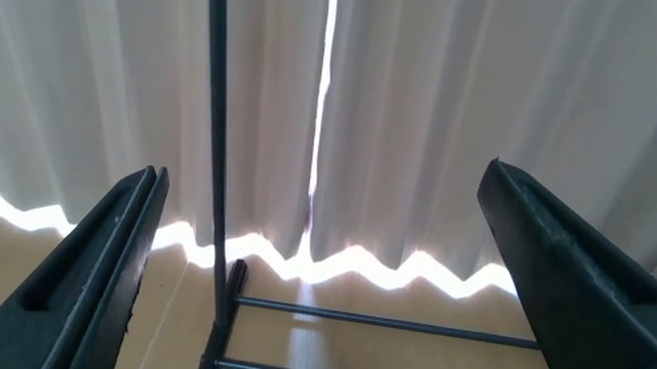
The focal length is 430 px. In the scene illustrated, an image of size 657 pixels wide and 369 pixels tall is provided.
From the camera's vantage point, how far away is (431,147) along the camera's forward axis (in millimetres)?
874

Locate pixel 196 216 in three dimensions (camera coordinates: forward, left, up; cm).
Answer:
(99.3, 31.3, -7.4)

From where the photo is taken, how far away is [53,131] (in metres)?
0.900

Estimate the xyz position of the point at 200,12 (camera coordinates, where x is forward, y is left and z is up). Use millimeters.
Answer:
(738, 224, 300)

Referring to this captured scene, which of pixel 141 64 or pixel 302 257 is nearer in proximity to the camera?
pixel 141 64

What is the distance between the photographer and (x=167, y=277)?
1.009 meters

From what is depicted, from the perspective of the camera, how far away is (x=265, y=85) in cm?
82.5

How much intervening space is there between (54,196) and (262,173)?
1.774 feet

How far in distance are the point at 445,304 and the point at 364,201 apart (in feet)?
1.094

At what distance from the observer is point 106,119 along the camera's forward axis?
2.937 feet

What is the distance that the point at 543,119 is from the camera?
2.736 feet

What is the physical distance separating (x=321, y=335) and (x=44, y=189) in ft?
2.485

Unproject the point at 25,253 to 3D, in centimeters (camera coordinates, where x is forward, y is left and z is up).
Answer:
(103.4, 78.2, -17.7)

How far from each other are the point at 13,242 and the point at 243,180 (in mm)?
661

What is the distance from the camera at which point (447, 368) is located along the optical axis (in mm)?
910

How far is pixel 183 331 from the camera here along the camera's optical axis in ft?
2.959

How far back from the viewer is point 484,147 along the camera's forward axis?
0.872 metres

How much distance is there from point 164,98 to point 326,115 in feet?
1.093

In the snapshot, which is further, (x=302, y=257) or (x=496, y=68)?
(x=302, y=257)

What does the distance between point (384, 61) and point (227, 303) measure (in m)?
0.557

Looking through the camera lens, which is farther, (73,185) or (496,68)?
(73,185)
